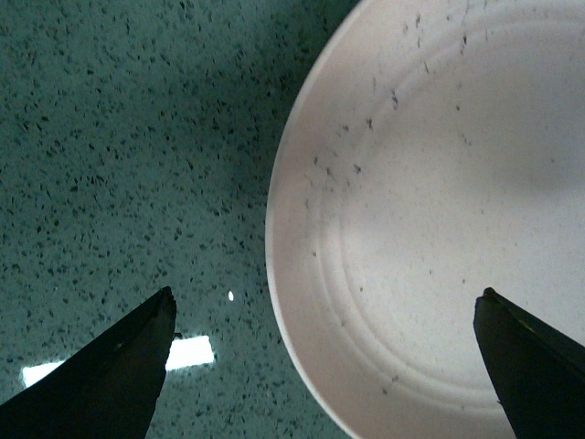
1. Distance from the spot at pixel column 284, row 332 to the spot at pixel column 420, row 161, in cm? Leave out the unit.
8.7
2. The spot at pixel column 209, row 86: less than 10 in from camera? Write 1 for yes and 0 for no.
1
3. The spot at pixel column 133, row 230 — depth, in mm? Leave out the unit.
149
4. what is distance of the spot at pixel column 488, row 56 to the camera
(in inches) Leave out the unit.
5.7
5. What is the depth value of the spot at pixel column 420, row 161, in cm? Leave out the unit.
15.0
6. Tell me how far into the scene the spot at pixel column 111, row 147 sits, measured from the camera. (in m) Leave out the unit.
0.142
